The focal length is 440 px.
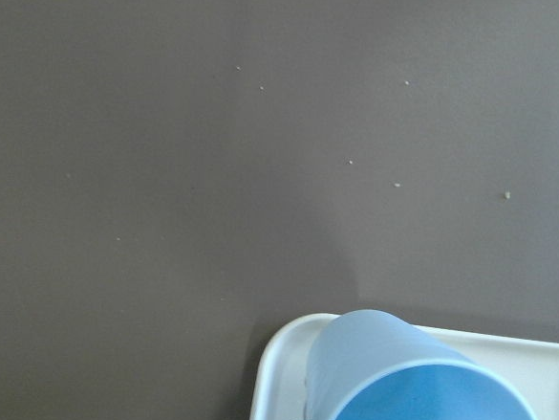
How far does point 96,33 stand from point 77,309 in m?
0.149

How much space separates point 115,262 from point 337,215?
126 millimetres

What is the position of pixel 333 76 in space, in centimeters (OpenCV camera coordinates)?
(3.2, -7.8, 25.9)

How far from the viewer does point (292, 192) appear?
25.5 cm

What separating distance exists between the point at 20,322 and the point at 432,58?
0.275m

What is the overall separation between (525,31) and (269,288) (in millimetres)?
224

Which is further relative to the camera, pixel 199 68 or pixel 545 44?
pixel 545 44

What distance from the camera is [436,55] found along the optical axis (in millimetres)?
268

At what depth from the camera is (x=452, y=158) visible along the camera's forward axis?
26.8 cm

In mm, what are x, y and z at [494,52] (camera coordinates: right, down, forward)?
(132, -97, 273)

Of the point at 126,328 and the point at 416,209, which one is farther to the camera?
the point at 416,209

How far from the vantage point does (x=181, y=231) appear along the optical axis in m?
0.246

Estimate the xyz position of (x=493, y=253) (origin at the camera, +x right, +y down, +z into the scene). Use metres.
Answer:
(0.131, 0.026, 0.271)

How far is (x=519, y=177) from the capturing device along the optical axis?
10.79 inches

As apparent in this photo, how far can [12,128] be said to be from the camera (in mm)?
235

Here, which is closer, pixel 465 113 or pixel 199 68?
pixel 199 68

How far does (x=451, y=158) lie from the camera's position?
26.8 centimetres

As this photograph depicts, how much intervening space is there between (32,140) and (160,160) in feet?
0.219

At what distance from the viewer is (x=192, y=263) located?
0.808 feet

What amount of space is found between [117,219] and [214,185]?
56mm

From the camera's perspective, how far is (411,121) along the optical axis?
265 mm
